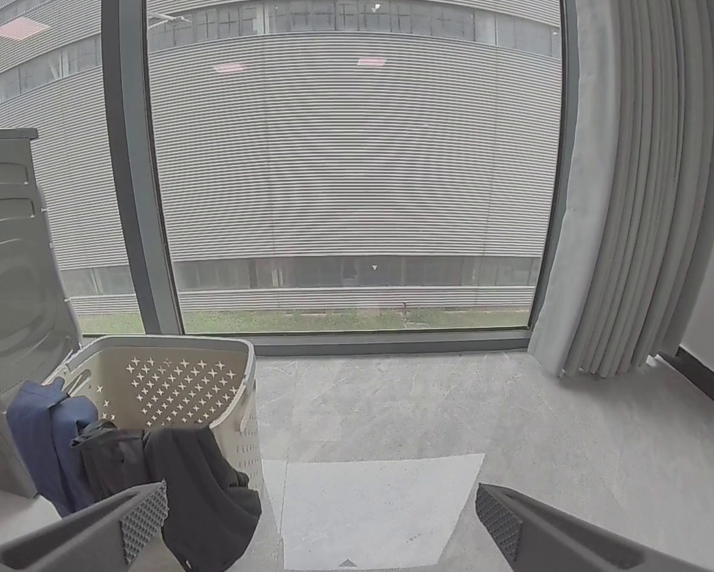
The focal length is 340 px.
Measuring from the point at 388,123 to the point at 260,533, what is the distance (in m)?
1.176

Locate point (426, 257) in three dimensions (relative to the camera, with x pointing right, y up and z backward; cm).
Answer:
(25.2, 10.4, -123.2)

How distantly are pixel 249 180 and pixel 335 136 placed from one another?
1.026ft

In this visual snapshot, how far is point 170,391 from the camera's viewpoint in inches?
25.42

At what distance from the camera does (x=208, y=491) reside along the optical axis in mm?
382

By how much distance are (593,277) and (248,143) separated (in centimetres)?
117.4

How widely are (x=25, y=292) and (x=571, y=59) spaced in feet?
5.834

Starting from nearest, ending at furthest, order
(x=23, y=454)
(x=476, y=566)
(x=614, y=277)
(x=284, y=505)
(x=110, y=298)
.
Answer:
(x=23, y=454)
(x=476, y=566)
(x=284, y=505)
(x=614, y=277)
(x=110, y=298)

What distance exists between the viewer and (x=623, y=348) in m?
1.039

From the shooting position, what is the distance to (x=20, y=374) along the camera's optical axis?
524mm

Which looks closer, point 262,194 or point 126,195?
point 126,195

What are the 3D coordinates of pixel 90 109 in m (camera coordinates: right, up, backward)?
(-0.877, 0.629, -0.875)

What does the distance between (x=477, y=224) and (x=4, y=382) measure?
4.781ft

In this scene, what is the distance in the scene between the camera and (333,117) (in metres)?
1.031

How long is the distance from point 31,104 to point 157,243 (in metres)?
0.759

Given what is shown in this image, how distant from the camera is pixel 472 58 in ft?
3.308

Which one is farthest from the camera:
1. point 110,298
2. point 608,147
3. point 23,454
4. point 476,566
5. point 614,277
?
point 110,298

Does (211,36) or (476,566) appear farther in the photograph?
(211,36)

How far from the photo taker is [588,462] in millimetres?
746

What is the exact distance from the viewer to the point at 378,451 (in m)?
0.799

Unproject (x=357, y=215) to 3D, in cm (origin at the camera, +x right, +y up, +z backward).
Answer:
(0.2, 23.8, -115.2)

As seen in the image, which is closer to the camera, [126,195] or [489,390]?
[126,195]

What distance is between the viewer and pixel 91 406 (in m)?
0.433
